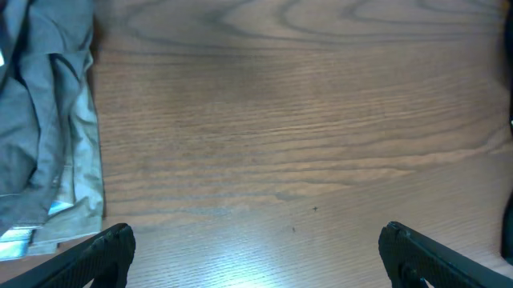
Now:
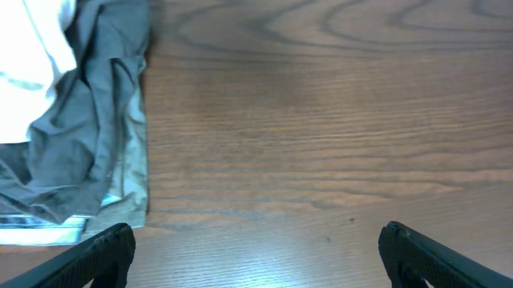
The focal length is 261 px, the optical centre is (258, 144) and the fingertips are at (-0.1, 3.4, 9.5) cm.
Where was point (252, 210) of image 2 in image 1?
[215, 206]
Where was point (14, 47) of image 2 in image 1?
out of view
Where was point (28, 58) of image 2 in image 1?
out of view
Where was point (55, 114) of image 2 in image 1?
out of view
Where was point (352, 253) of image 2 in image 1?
[317, 240]
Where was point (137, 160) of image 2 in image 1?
[89, 162]
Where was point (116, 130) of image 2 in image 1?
[62, 132]
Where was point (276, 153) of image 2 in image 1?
[238, 147]
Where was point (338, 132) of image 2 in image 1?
[298, 124]
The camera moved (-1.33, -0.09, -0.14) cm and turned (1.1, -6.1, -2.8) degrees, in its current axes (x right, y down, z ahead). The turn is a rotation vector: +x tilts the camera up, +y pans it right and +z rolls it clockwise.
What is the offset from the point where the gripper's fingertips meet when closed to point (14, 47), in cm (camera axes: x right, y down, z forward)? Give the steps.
In image 1: out of view, so can't triangulate
Depth ≈ 19.2 cm
Right of the camera ≈ -18.1 cm
Down from the camera ≈ -7.2 cm
From the fingertips = (right, down, depth) - fingertips = (-18.1, -7.2, 19.2) - (-0.1, 3.4, 9.5) = (-18.0, -10.6, 9.7) cm
Would closing now pinch that exact spot? no
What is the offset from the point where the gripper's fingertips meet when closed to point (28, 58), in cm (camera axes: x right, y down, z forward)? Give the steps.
In image 1: out of view, so can't triangulate
Depth ≈ 19.3 cm
Right of the camera ≈ -17.2 cm
Down from the camera ≈ -6.4 cm
From the fingertips = (right, down, depth) - fingertips = (-17.2, -6.4, 19.3) - (-0.1, 3.4, 9.5) = (-17.1, -9.8, 9.8) cm
Would closing now pinch that exact spot? no
